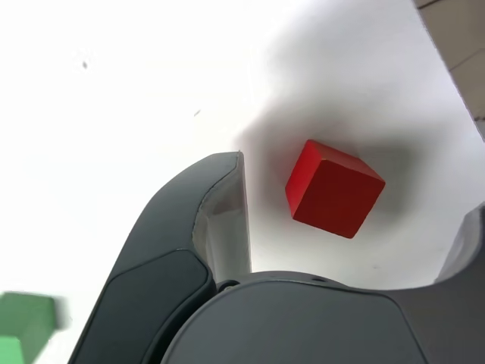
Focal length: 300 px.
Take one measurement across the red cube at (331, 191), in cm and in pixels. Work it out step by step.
True span ≈ 5.2 cm
Edge pixels: (291, 175), (372, 207)
Span in pixels = √((372 − 291)² + (207 − 175)²) = 87 px
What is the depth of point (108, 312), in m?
0.063
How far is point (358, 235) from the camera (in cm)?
21.9
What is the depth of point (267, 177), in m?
0.202
